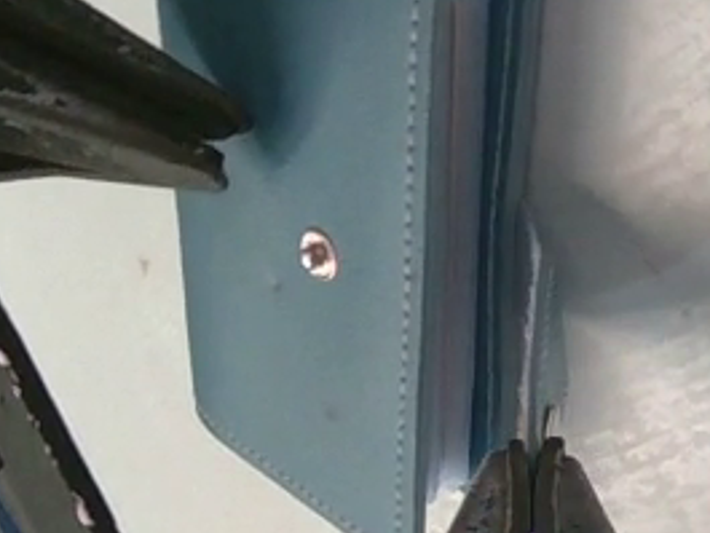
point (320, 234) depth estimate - 18.8 centimeters.
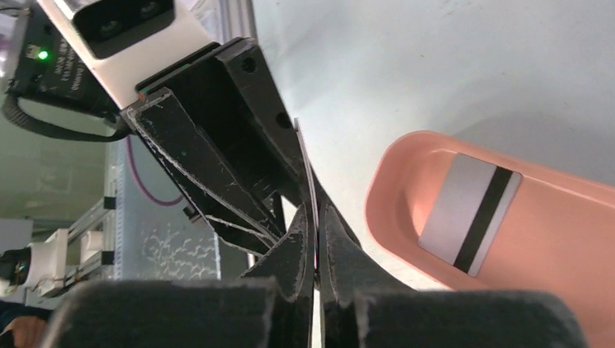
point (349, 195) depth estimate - 36.8 centimeters.
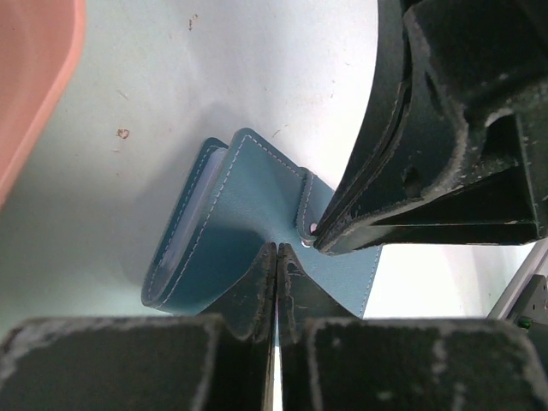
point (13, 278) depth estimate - 11.7 centimeters.
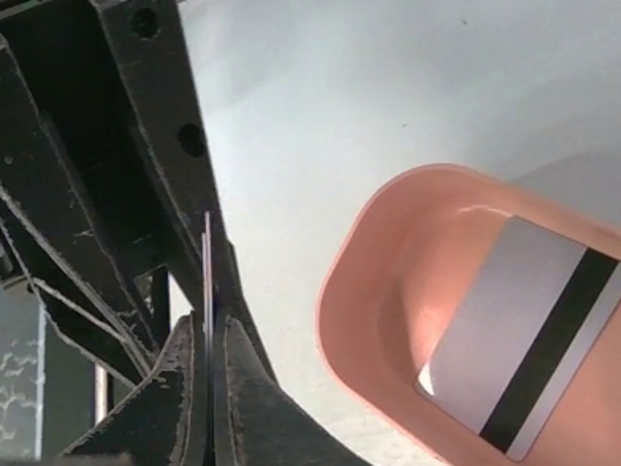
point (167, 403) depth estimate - 9.1 centimeters.
